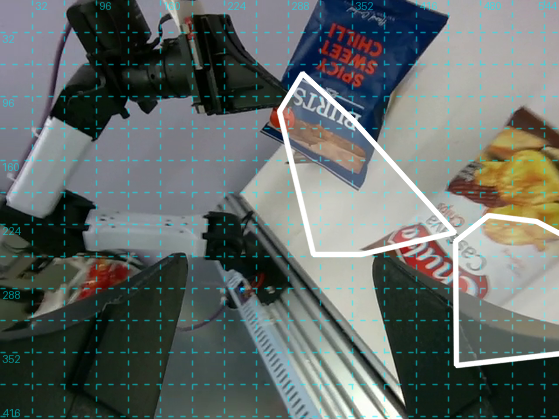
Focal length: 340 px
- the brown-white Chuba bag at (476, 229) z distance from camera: 378 mm.
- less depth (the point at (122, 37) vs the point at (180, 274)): The point at (180, 274).
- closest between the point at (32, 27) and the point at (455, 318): The point at (455, 318).
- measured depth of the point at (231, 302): 701 mm.
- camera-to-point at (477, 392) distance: 69 mm.
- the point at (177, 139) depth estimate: 823 mm.
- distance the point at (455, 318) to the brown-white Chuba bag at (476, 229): 347 mm.
